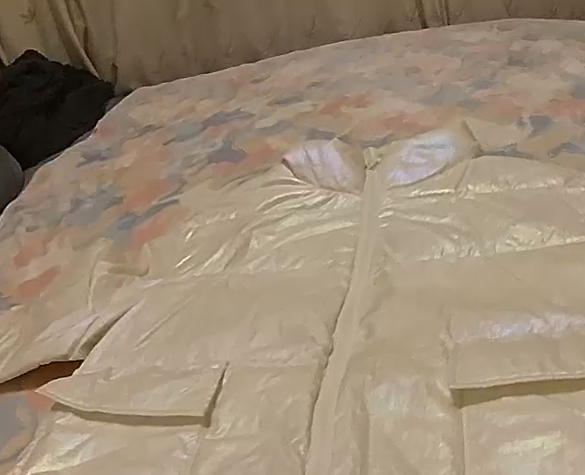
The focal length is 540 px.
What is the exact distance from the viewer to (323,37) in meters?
1.76

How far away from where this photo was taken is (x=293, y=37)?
1787 mm

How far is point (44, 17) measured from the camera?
6.240ft

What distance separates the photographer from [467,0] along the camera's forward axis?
5.077 ft

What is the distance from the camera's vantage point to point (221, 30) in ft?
6.03
